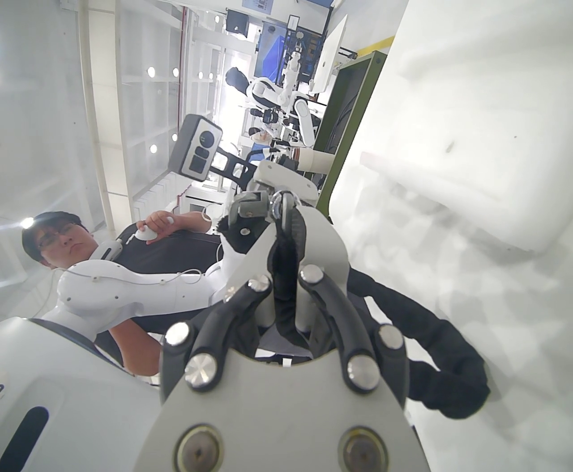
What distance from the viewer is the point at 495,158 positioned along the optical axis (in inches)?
6.81

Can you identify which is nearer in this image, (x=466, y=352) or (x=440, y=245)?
(x=466, y=352)

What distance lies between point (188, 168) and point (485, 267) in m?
0.307

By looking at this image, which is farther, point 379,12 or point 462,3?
point 379,12

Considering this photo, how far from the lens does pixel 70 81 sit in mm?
3703

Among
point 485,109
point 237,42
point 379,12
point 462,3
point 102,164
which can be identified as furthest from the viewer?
point 237,42

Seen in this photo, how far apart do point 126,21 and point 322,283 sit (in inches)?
263.27

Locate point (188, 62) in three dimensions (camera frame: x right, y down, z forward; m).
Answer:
(-2.756, -4.644, 5.837)

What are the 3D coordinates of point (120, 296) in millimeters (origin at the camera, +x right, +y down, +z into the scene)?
(-319, 136, 400)

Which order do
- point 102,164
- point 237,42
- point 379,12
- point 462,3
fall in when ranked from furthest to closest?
point 237,42, point 102,164, point 379,12, point 462,3

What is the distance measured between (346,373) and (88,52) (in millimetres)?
6390

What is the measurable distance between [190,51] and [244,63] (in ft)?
4.951

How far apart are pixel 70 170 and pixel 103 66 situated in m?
2.205

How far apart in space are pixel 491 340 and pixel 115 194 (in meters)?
6.585

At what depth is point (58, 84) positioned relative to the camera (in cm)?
351.8

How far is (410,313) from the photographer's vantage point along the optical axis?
0.198 m

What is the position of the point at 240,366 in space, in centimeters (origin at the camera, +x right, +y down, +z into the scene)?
(-1.4, 4.2, 6.3)

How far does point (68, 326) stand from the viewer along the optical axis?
1.063ft

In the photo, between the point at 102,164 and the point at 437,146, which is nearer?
the point at 437,146

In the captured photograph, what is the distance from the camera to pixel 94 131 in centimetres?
434.5

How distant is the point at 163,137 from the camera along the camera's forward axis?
6.032 metres

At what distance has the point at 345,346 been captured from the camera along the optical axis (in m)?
0.066

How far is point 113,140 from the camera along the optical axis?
4521 mm
